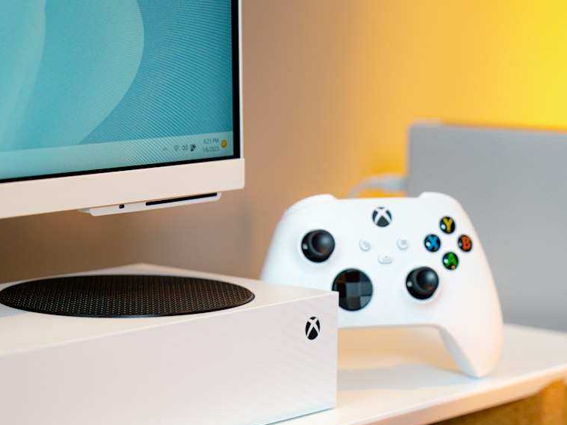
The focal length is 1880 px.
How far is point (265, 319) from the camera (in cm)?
101.1
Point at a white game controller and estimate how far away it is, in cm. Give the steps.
Position in the image: (396, 268)
Endpoints: (281, 219), (501, 315)
Size in pixels = √((501 − 281)² + (315 − 219)²) = 240 px
True size ≈ 14.2 cm
Distance from the camera = focal length × true size ÷ size in pixels = 1880 × 14.2 ÷ 240 = 111.2 cm
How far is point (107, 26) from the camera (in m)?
1.00
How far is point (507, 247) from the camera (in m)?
1.38
